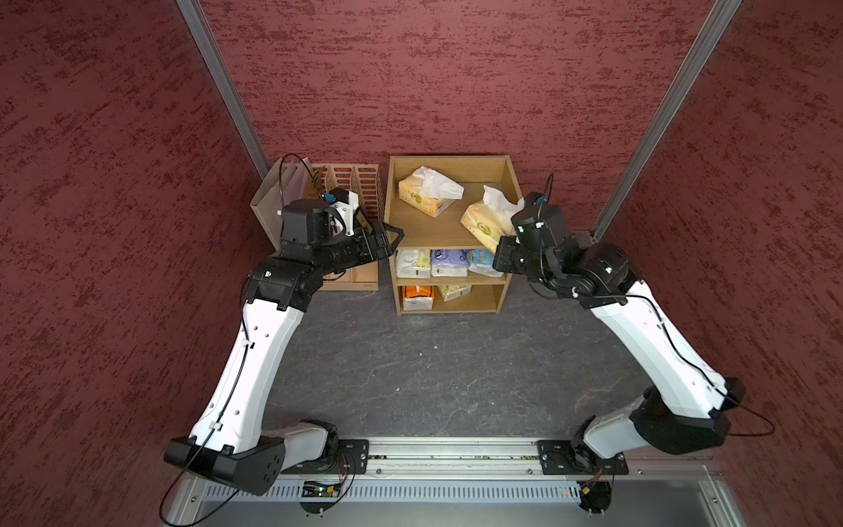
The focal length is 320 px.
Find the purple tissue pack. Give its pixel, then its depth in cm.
(444, 263), 85.4 cm
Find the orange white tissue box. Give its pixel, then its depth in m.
(416, 298), 0.945 m
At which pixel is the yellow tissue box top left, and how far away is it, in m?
(426, 191), 0.801 m
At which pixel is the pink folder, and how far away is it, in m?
(293, 174), 0.964 m
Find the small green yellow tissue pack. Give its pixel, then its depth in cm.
(448, 292), 98.1 cm
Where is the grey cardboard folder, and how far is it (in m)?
(284, 187), 0.924 m
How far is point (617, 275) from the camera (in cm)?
40.7
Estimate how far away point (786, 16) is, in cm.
60.9
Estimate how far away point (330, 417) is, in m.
0.822
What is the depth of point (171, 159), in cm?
68.6
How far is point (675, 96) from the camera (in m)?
0.850
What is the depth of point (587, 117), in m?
0.924
